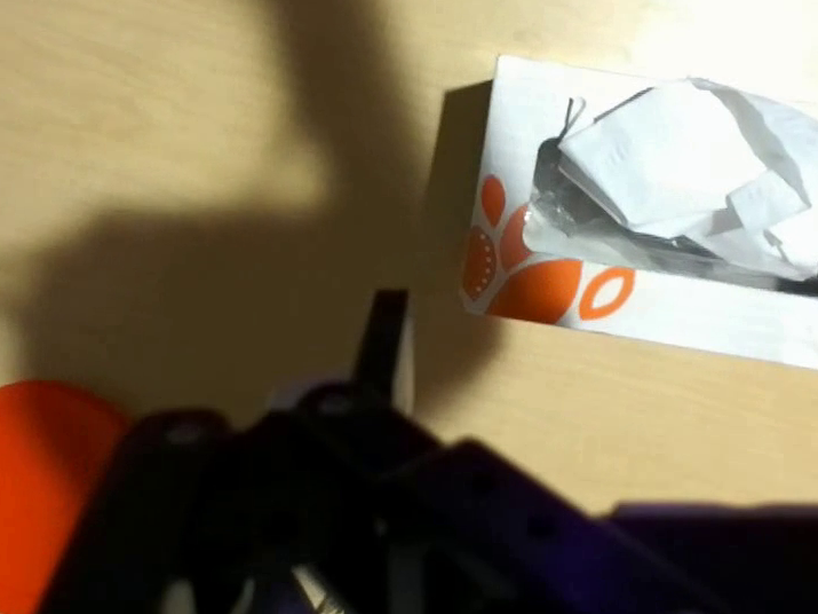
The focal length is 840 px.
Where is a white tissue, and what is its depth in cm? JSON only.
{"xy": [704, 163], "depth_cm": 34.2}
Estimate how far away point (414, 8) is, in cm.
49.5
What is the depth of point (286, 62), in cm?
50.2
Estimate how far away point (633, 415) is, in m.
0.52
